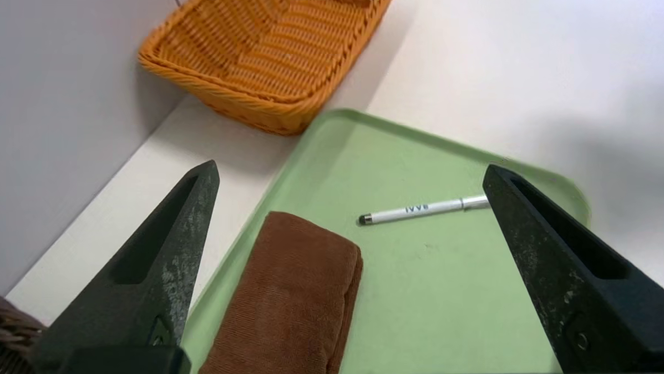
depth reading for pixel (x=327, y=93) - 30 cm.
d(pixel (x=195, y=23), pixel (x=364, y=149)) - 23 cm.
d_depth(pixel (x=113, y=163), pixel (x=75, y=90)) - 6 cm.
